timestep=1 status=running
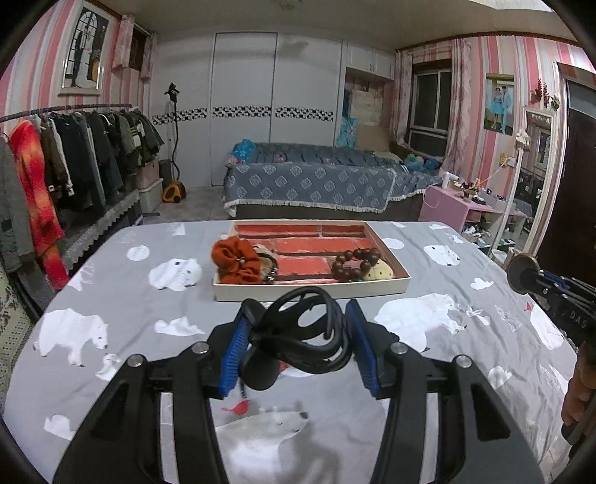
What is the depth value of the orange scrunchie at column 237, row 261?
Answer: It's about 0.36 m away.
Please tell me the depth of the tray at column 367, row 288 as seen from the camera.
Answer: Its depth is about 0.36 m.
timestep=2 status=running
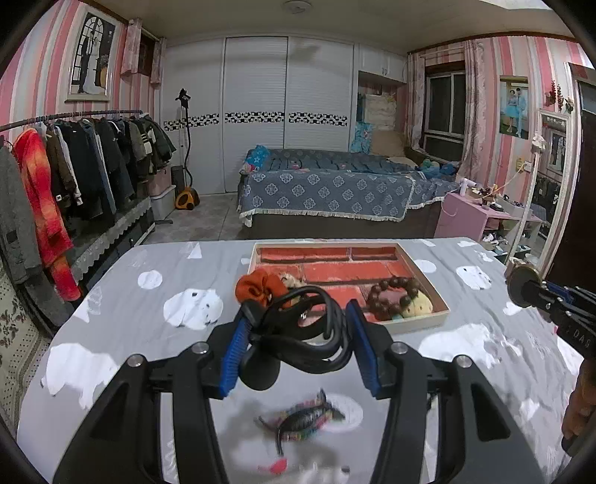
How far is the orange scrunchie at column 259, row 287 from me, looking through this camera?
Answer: Roughly 0.31 m.
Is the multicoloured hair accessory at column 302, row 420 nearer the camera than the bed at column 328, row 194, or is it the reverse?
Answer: The multicoloured hair accessory, by the look of it.
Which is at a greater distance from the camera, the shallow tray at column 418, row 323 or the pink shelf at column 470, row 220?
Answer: The pink shelf is the more distant one.
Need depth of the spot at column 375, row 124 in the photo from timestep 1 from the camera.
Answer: The spot at column 375, row 124 in the photo from timestep 1 sits about 3.40 m away.
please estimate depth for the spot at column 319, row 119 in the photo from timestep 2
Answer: 3.09 m or so.
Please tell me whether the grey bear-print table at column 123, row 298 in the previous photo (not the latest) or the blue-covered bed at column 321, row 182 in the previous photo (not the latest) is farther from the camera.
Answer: I'd go with the blue-covered bed.
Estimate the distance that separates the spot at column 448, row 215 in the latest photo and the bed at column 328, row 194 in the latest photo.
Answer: 1.10 m
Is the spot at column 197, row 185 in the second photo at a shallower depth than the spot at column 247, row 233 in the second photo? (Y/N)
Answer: N
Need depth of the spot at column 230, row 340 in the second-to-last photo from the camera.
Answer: It's roughly 0.08 m from the lens.
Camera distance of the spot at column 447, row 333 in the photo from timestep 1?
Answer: It's roughly 0.29 m from the lens.
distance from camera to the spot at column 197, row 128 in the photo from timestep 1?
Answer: Estimated at 2.89 m.
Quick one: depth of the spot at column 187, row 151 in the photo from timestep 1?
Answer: Looks like 3.01 m.
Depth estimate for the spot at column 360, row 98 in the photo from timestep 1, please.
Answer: About 3.16 m.
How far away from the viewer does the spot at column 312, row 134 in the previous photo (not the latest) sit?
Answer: The depth is 3.29 m.
